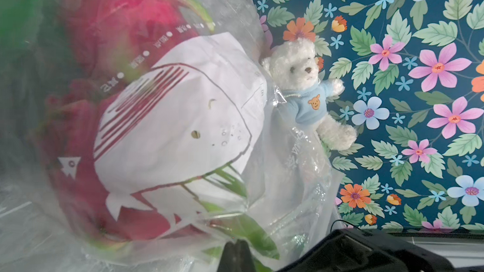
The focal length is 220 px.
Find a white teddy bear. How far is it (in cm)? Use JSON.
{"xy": [292, 67], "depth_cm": 49.4}
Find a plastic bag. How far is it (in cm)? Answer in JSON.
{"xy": [119, 108], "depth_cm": 11.0}
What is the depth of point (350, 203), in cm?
74.1
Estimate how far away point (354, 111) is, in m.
0.624
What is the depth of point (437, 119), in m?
0.541
